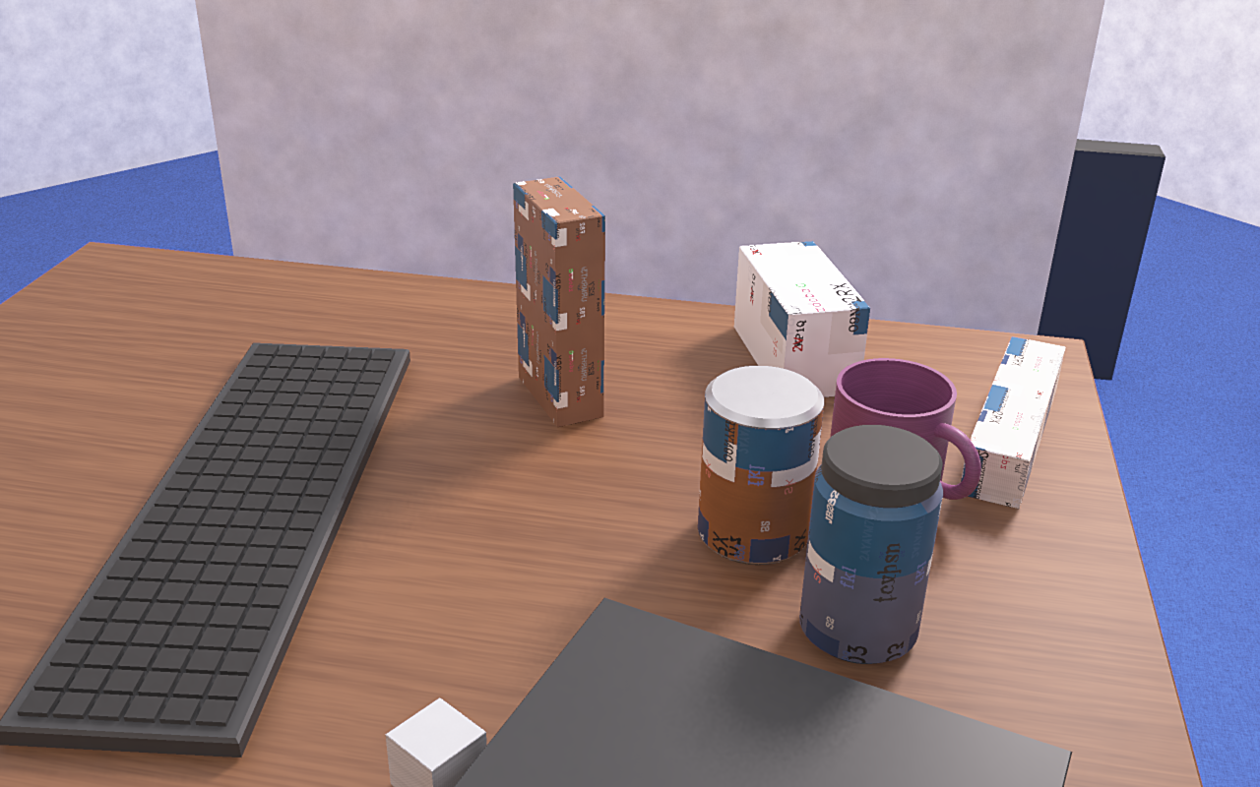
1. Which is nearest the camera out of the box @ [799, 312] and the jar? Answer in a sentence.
Of the jar and the box @ [799, 312], the one nearer the lens is the jar.
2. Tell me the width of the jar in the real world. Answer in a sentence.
The real-world width of the jar is close to 6.8 cm.
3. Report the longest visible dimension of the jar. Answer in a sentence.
Taking its longest dimension, the jar measures about 13.7 cm.
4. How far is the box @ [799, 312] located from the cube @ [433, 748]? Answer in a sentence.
The 3D distance between the box @ [799, 312] and the cube @ [433, 748] comes to 46.6 cm.
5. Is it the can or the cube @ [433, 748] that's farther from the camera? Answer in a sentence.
Of the can and the cube @ [433, 748], the one sitting further away is the can.
